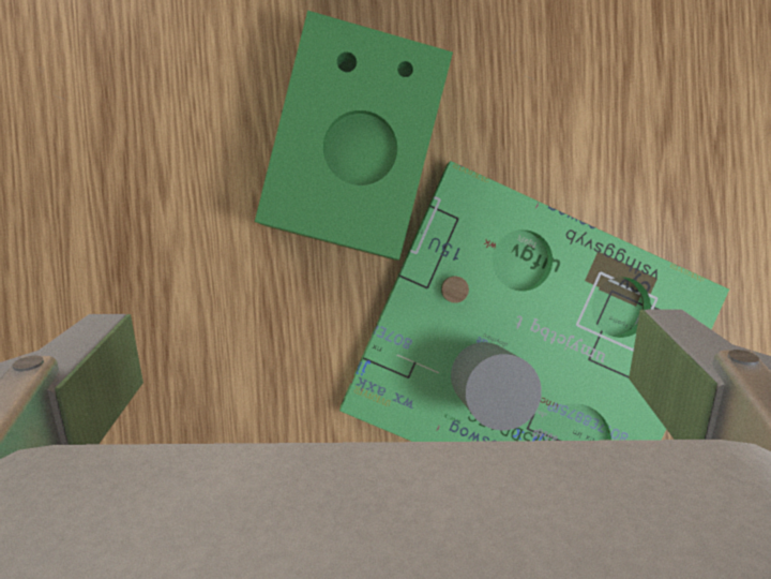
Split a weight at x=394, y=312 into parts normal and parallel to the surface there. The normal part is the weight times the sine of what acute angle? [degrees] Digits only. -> 90
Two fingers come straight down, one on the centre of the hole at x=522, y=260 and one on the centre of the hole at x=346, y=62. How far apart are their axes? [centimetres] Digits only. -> 16.8
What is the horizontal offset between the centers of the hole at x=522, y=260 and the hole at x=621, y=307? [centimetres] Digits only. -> 7.6
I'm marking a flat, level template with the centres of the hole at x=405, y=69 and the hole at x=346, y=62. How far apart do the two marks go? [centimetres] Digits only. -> 3.6
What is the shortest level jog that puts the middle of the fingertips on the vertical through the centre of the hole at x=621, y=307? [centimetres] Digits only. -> 17.8
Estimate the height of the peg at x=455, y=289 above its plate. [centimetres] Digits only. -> 0.6
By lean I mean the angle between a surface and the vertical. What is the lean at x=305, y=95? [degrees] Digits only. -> 90
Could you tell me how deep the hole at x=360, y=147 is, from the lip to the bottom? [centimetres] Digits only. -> 0.9
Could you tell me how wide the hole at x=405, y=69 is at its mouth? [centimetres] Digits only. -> 1.0
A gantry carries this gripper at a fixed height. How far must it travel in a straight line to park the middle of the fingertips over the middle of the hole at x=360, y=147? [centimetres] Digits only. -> 8.7
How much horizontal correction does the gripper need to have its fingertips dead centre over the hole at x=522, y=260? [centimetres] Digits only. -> 11.0
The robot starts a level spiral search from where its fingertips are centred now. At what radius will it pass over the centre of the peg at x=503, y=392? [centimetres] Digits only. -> 10.1
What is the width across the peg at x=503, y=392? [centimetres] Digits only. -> 4.6
